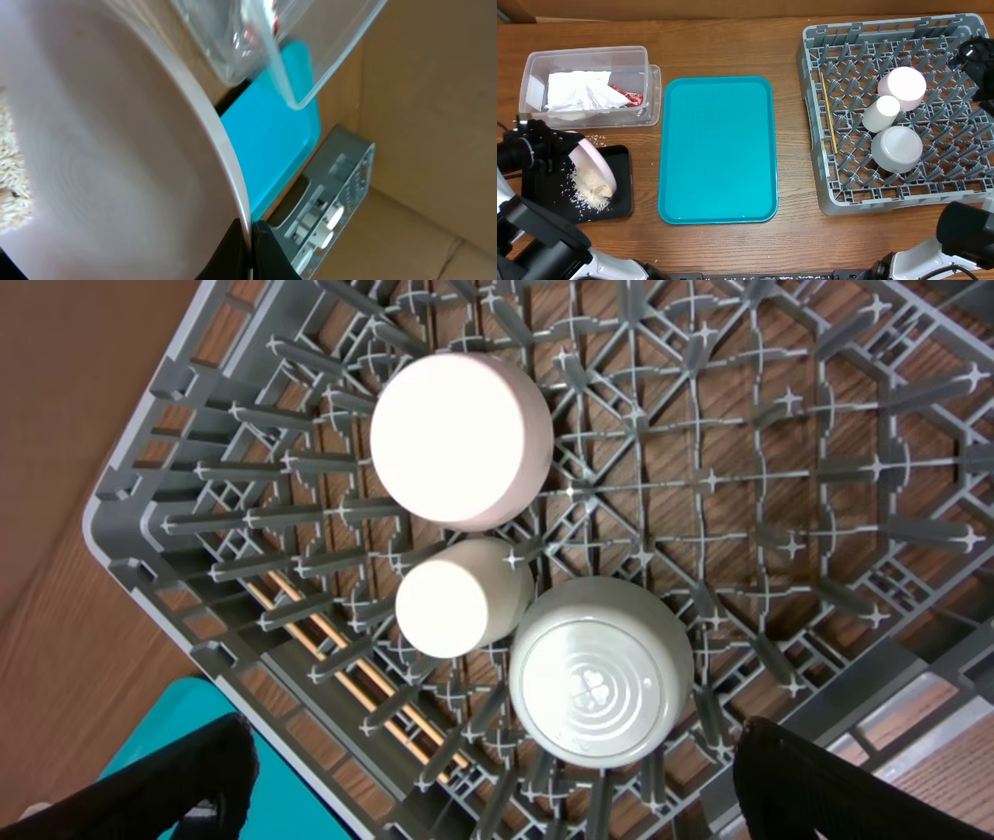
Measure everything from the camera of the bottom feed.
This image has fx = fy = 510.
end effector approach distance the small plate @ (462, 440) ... 22.7 cm
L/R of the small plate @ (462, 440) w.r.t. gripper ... Left
